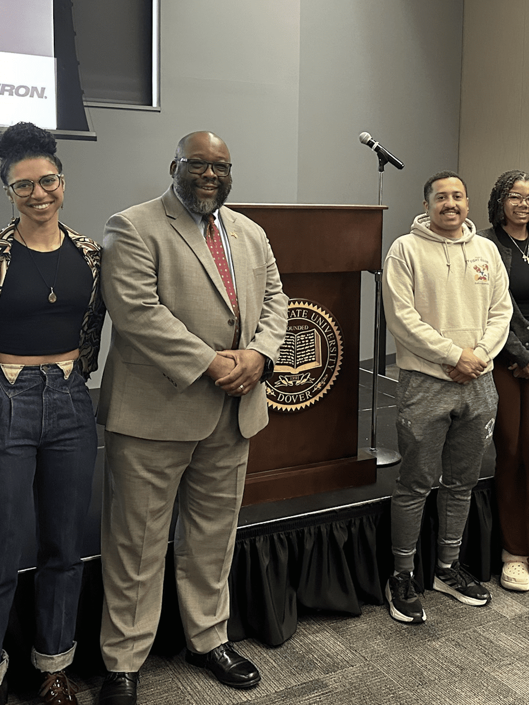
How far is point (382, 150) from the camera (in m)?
3.230
